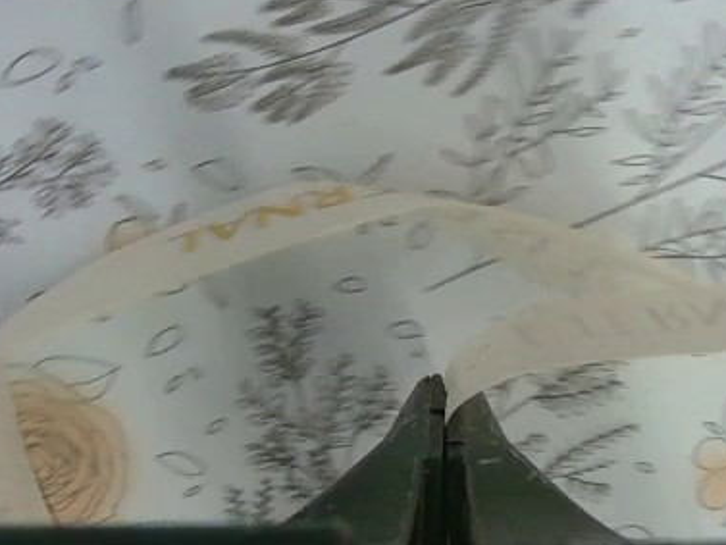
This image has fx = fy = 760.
depth of the spot at pixel (646,503)
~17.2 cm
how far away is the spot at pixel (326,416) from the camera in this shot
~16.6 cm
The spot at pixel (455,103) or the spot at pixel (409,428): which one is nearer the camera?
the spot at pixel (409,428)
Compute the norm of the vector from the spot at pixel (646,503) to the spot at pixel (567,89).
~9.8 cm
How much distance separates the camera from the spot at pixel (567,89)?
~15.1 cm
Find the distance between the spot at pixel (216,95) and the spot at pixel (207,37).
~1.1 cm
